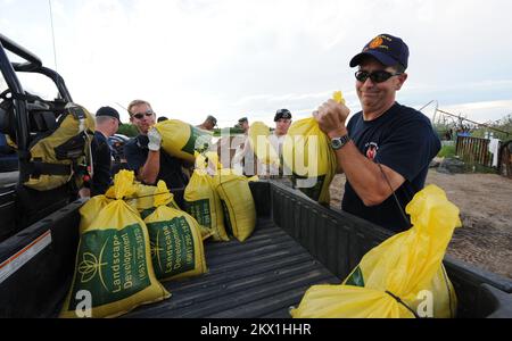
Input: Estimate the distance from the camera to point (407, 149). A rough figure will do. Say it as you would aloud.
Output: Four feet
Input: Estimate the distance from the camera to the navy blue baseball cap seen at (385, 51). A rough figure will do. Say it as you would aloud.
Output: Four feet
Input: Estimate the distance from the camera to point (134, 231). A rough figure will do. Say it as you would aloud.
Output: Five feet
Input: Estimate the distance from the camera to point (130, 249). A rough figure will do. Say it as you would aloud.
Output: Four feet
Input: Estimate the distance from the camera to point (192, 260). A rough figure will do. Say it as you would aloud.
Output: Five feet
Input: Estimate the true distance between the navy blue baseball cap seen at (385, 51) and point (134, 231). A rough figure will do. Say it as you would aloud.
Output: Four feet
